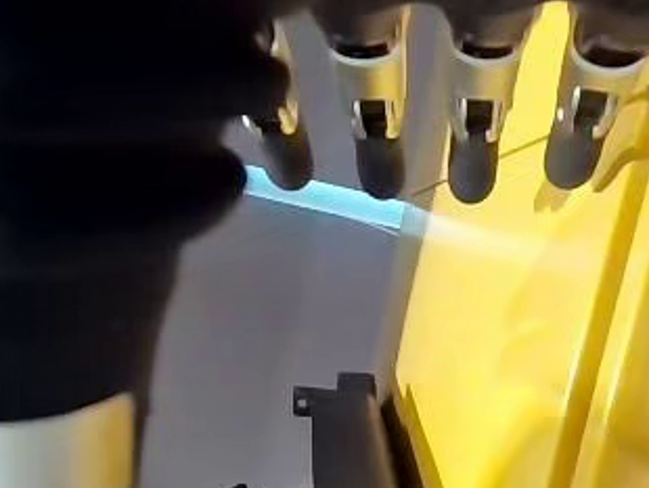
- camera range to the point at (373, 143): 17 cm
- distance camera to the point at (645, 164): 13 cm
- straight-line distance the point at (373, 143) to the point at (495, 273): 8 cm
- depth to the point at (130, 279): 7 cm
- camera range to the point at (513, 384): 18 cm
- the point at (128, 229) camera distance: 7 cm
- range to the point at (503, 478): 17 cm
